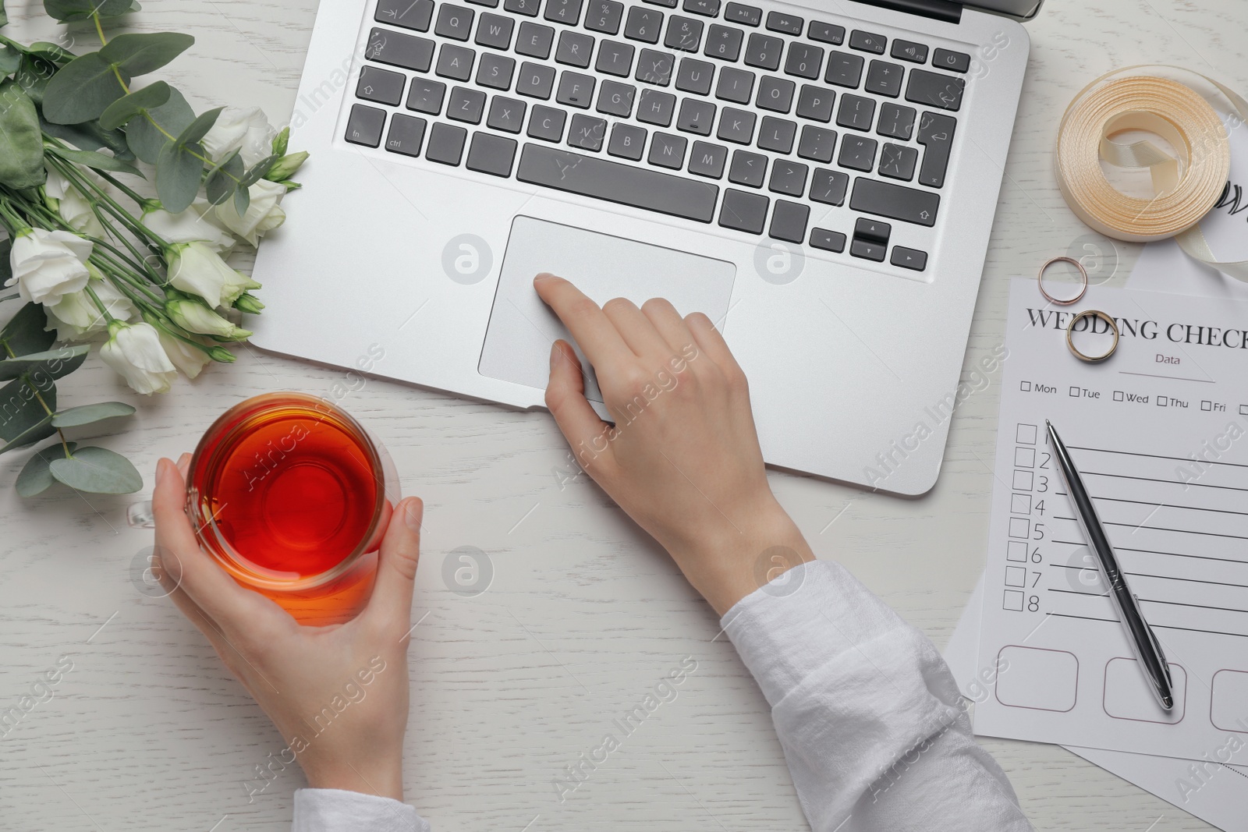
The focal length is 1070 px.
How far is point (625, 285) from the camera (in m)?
0.484
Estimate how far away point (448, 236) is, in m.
0.474
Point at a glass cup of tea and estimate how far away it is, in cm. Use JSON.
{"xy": [291, 493], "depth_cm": 44.4}
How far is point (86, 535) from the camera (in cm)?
48.0
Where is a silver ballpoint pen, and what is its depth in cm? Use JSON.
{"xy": [1115, 576], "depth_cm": 48.3}
